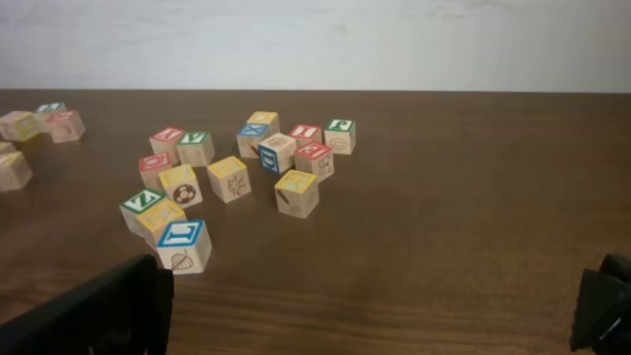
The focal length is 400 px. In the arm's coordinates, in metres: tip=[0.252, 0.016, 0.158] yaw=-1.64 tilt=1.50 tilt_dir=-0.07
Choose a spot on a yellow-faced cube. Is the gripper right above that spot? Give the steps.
Yellow-faced cube: at (297, 194)
Spot straight below the gripper: below the image
Offset right in the image ≈ -0.059 m
Offset up in the image ≈ 0.221 m
Image right, in the arm's axes = (cos(yaw), sin(yaw)) = (cos(-1.64), sin(-1.64)) = (-0.069, -0.998)
Image up, in the arm's axes = (-sin(yaw), cos(yaw)) = (0.998, -0.069)
Move = offset right · image right + offset up · image up = -0.059 · (-0.069, -0.998) + 0.221 · (0.998, -0.069) = (0.225, 0.044) m
New position = tip + move = (0.252, 0.016) + (0.225, 0.044) = (0.477, 0.060) m
Length of the move = √(0.225² + 0.044²) = 0.229 m
Lined up (within 0.02 m)? 0.229 ≥ 0.02, so no
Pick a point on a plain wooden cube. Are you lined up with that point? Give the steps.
Plain wooden cube: at (229, 177)
Spot straight below the gripper: below the image
Offset right in the image ≈ -0.131 m
Offset up in the image ≈ 0.251 m
Image right, in the arm's axes = (cos(yaw), sin(yaw)) = (cos(-1.64), sin(-1.64)) = (-0.069, -0.998)
Image up, in the arm's axes = (-sin(yaw), cos(yaw)) = (0.998, -0.069)
Move = offset right · image right + offset up · image up = -0.131 · (-0.069, -0.998) + 0.251 · (0.998, -0.069) = (0.260, 0.113) m
New position = tip + move = (0.252, 0.016) + (0.260, 0.113) = (0.512, 0.129) m
Length of the move = √(0.260² + 0.113²) = 0.283 m
Lined up (within 0.02 m)? 0.283 ≥ 0.02, so no
